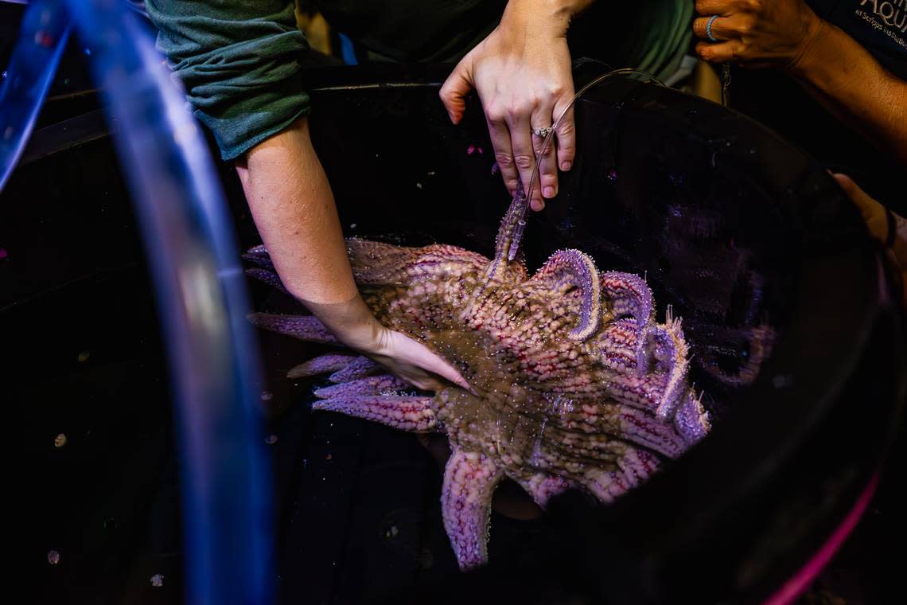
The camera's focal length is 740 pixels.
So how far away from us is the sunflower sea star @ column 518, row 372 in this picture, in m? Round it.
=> 0.69 meters
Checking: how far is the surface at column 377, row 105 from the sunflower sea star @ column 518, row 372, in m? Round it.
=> 0.31 meters
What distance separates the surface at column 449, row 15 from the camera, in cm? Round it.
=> 75 centimeters
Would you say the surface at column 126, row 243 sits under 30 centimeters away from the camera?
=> no
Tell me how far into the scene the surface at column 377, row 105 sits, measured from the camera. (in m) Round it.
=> 0.76 meters
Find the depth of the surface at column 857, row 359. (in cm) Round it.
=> 39 centimeters
